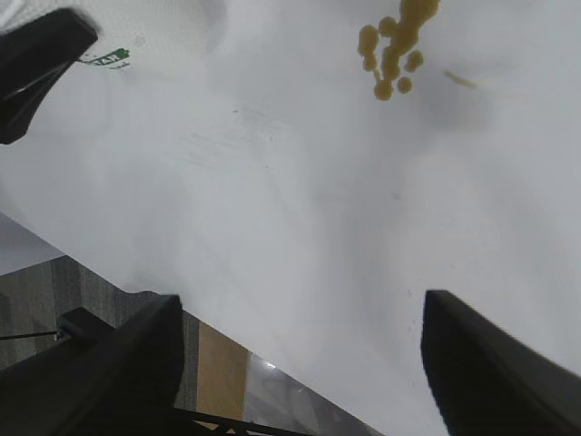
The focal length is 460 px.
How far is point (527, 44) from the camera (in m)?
0.25
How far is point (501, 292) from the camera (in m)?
0.28
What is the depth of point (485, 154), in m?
0.27
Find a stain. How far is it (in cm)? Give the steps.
Pixel: (402, 34)
Edge pixels: (359, 36), (422, 53)
Span in pixels = sqrt((422 - 359)**2 + (53 - 36)**2) = 65 px
True span ~ 4.2 cm
Depth = focal length * true span / span in pixels = 460 * 4.2 / 65 = 29.7 cm
